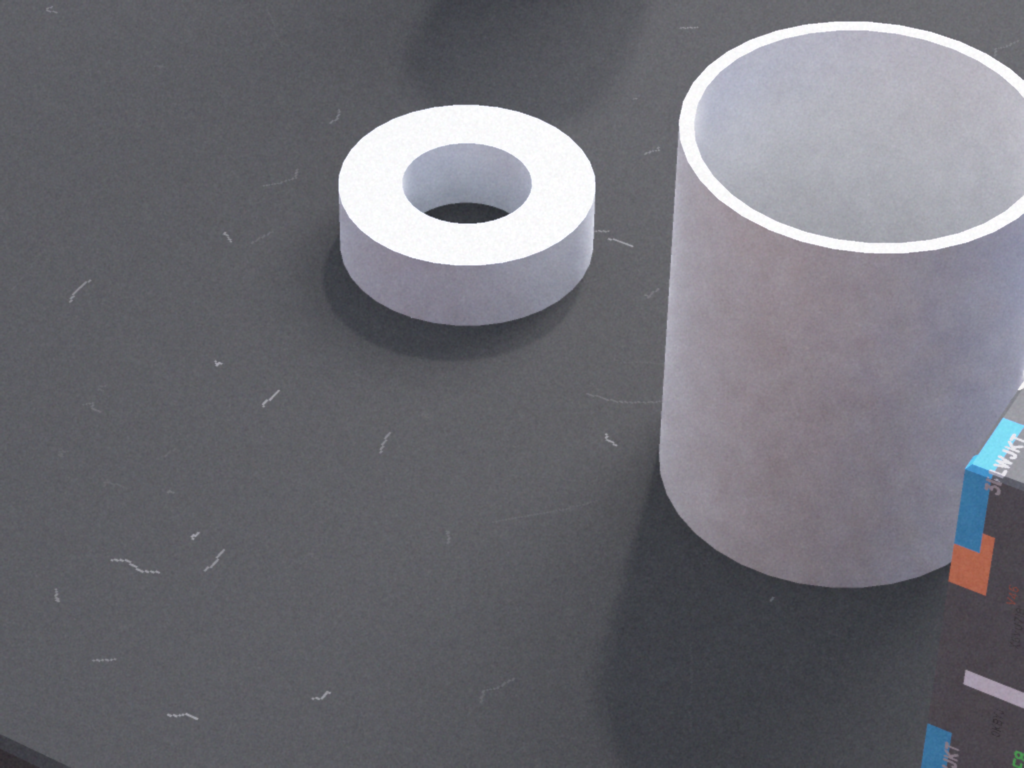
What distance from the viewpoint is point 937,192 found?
29.04 inches

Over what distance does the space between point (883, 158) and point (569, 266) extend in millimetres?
91

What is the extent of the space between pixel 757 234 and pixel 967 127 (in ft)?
0.256

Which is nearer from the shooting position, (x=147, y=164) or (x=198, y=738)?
(x=198, y=738)

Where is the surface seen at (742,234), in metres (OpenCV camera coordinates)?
(0.047, -0.031, 0.670)

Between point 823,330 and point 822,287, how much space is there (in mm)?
11

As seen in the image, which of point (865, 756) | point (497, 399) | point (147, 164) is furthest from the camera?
point (147, 164)

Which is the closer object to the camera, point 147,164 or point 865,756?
point 865,756

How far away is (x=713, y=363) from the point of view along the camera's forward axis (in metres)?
0.699

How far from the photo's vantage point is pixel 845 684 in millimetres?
702

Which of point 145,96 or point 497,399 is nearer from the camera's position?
point 497,399

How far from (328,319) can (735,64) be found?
0.134 m

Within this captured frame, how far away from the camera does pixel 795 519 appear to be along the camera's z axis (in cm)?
71.2

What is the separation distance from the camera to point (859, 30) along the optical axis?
716mm

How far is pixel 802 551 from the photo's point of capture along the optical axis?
2.354 ft

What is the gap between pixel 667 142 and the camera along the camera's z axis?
0.842 m

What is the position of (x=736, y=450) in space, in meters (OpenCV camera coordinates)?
(0.049, 0.014, 0.708)

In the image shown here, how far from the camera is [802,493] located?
706 millimetres

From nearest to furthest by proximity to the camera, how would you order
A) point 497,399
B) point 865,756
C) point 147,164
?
1. point 865,756
2. point 497,399
3. point 147,164

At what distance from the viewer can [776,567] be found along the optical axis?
0.723 metres

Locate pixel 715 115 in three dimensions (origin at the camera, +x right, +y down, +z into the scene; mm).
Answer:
(44, -59, 711)

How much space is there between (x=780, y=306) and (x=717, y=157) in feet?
0.190

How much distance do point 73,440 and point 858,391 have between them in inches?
7.42
